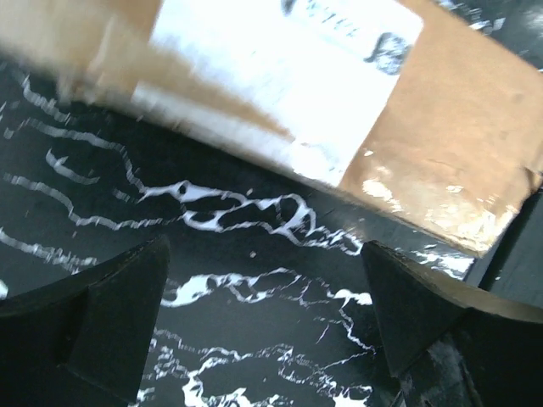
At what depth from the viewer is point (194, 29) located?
0.327 feet

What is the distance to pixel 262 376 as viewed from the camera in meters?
0.231

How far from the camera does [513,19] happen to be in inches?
7.33

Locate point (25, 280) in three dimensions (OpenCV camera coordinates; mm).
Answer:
(-143, 43, 189)

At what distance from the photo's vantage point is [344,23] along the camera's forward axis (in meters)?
0.105

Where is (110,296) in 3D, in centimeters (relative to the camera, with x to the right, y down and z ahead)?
(-4.6, 2.5, 9.3)

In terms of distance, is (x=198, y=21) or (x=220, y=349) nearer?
(x=198, y=21)

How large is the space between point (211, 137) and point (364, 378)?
220 millimetres

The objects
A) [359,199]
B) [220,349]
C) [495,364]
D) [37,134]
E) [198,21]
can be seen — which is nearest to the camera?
[495,364]

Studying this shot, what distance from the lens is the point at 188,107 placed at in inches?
4.20

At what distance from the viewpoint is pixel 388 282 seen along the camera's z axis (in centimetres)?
12.1

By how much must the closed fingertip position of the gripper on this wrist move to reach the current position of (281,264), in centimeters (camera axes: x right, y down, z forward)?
(0.7, 1.7, 5.9)

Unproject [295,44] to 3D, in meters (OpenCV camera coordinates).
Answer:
(0.007, -0.052, 0.105)

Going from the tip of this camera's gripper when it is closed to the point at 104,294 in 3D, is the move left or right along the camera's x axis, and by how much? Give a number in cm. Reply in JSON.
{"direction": "left", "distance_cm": 4.4}

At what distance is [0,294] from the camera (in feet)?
0.620

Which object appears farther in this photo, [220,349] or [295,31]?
[220,349]

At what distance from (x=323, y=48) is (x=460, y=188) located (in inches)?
2.88

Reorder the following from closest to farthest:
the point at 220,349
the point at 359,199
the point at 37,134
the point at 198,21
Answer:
1. the point at 198,21
2. the point at 359,199
3. the point at 37,134
4. the point at 220,349

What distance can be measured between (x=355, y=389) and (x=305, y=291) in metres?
0.096

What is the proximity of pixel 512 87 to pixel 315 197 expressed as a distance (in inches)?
4.27

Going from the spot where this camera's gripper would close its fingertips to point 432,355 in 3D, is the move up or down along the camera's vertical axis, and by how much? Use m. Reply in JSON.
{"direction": "down", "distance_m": 0.021}

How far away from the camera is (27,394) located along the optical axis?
0.065 metres

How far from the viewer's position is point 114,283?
0.095m

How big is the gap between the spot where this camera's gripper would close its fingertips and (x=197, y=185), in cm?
6.4

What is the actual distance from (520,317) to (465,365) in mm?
16

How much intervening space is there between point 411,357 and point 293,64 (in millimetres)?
99

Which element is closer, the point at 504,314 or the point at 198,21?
the point at 504,314
